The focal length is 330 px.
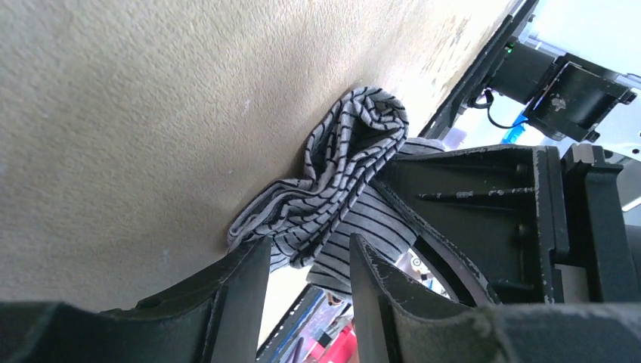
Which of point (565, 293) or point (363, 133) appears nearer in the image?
point (565, 293)

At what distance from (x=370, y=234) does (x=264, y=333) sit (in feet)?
0.643

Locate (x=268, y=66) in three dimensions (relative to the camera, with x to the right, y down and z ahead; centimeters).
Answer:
(-1.6, -3.3, 9.1)

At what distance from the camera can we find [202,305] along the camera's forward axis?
6.8 cm

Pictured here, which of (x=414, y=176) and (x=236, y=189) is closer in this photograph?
(x=236, y=189)

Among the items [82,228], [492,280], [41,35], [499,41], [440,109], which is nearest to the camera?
[41,35]

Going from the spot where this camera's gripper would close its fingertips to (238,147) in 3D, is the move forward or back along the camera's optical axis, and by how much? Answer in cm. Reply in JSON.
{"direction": "back", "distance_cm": 4.7}

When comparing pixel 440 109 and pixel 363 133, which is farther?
pixel 440 109

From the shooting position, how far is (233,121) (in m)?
0.092

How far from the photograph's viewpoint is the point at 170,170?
0.083 m

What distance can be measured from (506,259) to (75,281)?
146mm

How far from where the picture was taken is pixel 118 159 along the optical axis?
0.069 m

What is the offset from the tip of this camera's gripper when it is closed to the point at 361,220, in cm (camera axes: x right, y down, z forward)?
(2.5, -0.6, 1.0)

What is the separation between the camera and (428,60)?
0.718 feet

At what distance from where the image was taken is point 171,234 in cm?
9.9

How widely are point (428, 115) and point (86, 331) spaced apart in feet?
1.106

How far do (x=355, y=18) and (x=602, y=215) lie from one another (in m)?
0.115

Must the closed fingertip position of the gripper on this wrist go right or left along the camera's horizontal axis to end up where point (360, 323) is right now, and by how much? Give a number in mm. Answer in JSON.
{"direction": "right", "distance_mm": 18}

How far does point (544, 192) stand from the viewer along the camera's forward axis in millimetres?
130

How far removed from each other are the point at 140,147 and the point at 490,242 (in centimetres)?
13.4

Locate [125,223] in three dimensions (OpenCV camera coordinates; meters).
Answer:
(-0.050, 0.010, 0.081)

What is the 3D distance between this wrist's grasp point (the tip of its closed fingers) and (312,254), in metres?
0.010

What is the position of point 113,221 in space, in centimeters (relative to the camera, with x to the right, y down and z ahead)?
(-5.0, 0.9, 7.7)

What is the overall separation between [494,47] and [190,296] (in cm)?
45.2

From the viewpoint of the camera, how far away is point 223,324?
7.8 cm

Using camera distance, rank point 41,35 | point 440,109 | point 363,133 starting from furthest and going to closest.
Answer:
point 440,109
point 363,133
point 41,35

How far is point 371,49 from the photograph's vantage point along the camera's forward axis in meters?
0.138
